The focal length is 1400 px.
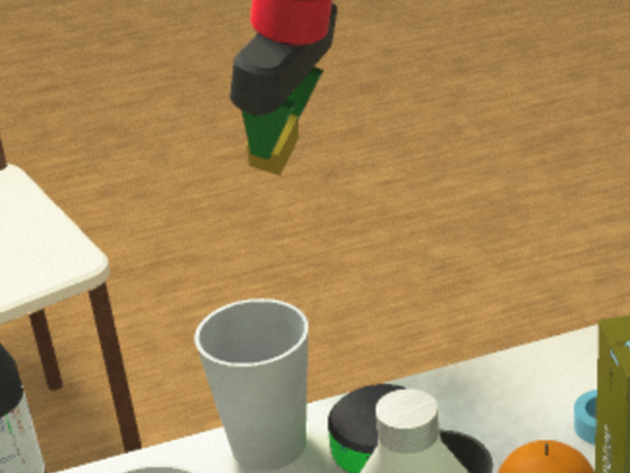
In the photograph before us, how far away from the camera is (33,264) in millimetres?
2078

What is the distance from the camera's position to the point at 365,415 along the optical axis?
1100mm

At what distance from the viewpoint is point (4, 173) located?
2327 mm

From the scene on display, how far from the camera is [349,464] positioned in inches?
42.70

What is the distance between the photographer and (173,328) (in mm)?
2709
